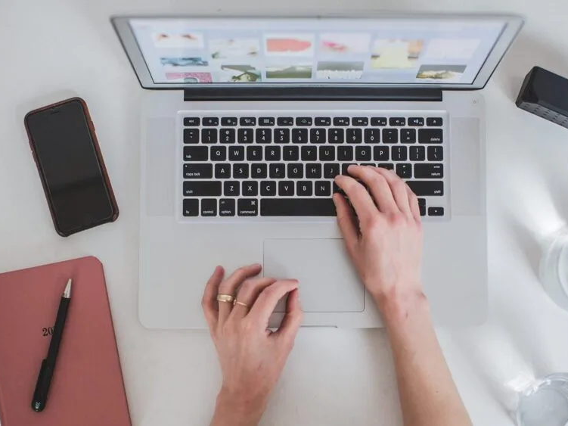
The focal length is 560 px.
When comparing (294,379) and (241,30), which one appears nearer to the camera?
(241,30)

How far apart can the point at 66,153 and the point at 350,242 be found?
41 cm

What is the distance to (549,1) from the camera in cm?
78

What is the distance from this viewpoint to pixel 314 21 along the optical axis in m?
0.61

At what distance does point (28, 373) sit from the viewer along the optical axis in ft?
2.48

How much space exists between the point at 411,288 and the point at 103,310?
41 centimetres

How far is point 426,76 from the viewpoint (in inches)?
28.5

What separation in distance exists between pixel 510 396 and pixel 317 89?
49 cm

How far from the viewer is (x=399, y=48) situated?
0.67 metres

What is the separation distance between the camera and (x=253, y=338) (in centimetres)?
72

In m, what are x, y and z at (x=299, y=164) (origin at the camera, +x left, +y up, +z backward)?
(-0.02, 0.06, -0.75)

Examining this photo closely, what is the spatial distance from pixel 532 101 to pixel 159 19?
1.62ft

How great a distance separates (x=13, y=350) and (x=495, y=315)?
0.65 meters

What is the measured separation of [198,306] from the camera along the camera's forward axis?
2.46 feet

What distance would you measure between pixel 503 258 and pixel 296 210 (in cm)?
30

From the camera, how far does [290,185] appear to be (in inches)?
29.4

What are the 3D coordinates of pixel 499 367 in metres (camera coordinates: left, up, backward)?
(-0.29, -0.21, -0.75)

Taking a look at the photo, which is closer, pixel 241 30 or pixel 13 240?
pixel 241 30

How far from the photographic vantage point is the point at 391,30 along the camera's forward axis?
629 mm

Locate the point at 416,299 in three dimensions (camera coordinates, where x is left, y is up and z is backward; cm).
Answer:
(-17, -11, -72)

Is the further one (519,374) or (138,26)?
(519,374)
